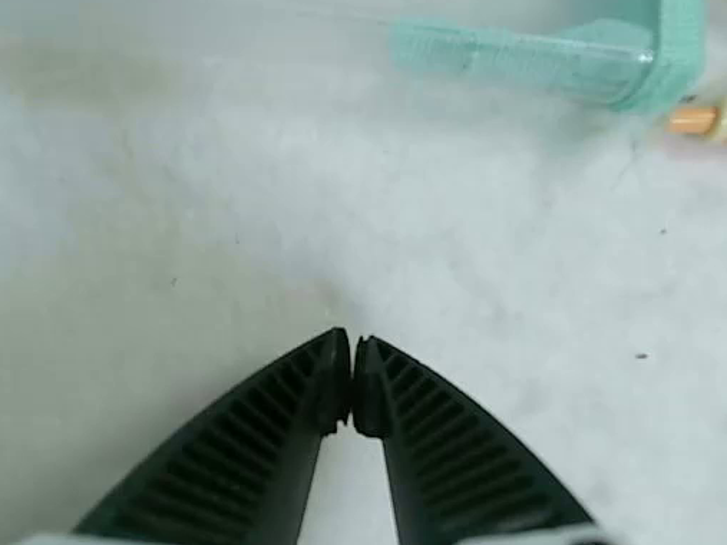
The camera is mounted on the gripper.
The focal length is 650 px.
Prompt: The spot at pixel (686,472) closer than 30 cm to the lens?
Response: yep

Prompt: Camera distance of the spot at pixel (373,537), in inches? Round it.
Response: Looks like 7 in.

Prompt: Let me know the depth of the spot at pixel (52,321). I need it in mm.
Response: Around 177 mm.

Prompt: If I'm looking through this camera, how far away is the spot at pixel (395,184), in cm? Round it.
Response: About 19 cm.

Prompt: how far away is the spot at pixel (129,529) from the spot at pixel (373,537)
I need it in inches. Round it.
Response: The distance is about 4 in.

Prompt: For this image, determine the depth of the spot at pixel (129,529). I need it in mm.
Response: Depth: 86 mm.

